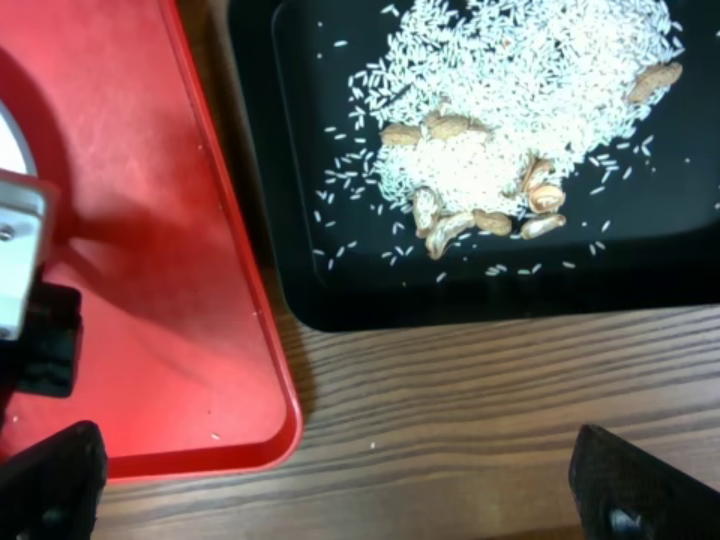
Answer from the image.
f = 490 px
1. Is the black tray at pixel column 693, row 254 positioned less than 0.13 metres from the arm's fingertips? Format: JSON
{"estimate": false}
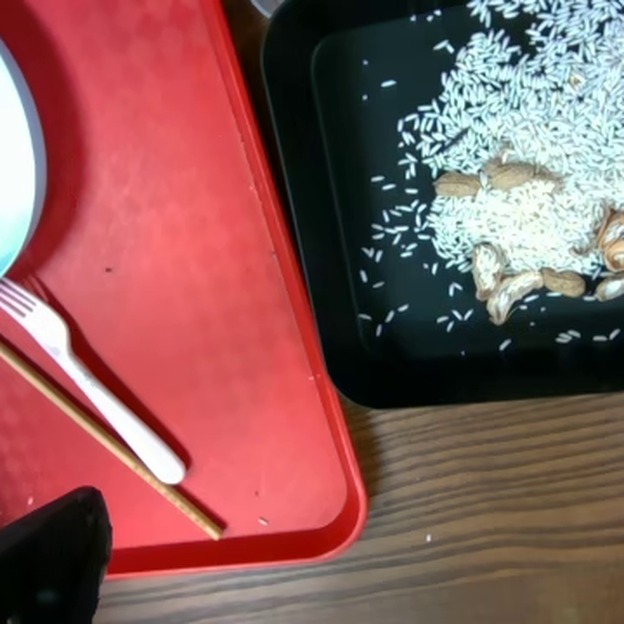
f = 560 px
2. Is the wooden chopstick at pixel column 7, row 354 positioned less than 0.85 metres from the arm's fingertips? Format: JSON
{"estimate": true}
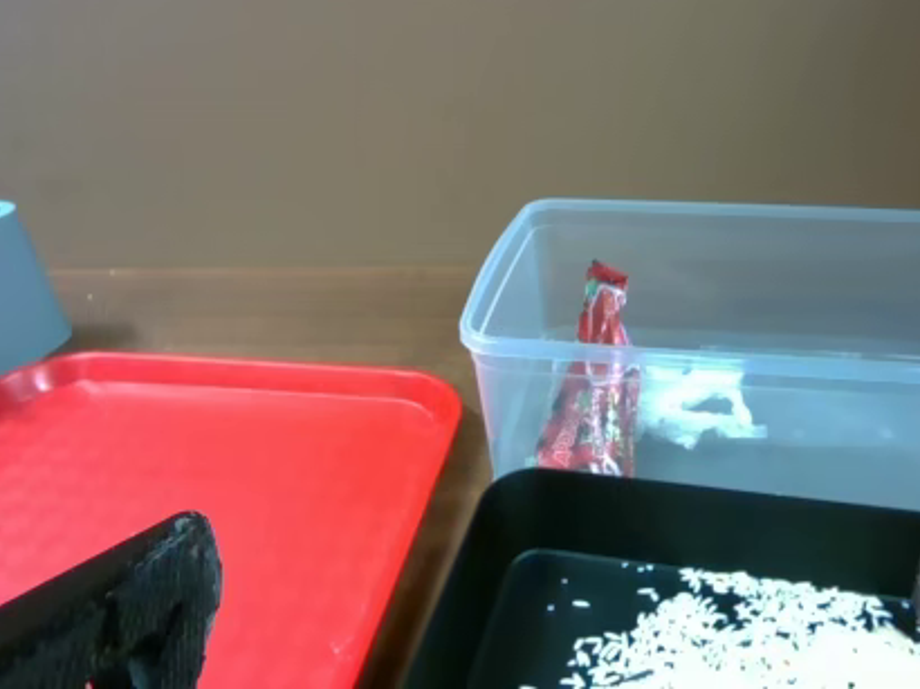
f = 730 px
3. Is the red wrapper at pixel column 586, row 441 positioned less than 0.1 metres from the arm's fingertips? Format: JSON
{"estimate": false}
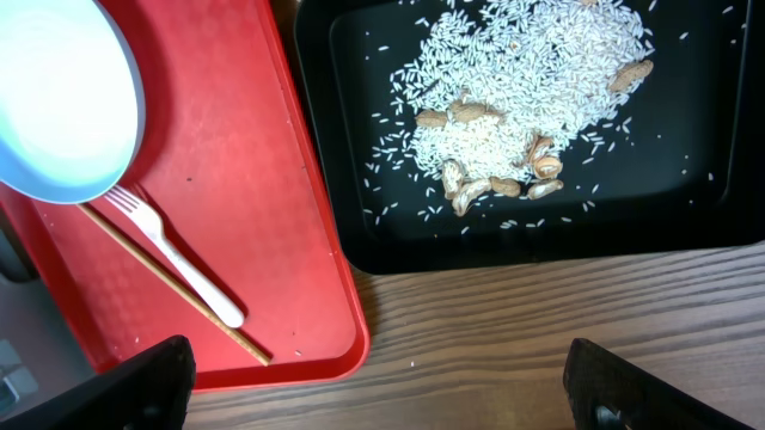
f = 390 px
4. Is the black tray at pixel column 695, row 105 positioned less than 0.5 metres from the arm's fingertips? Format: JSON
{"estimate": true}
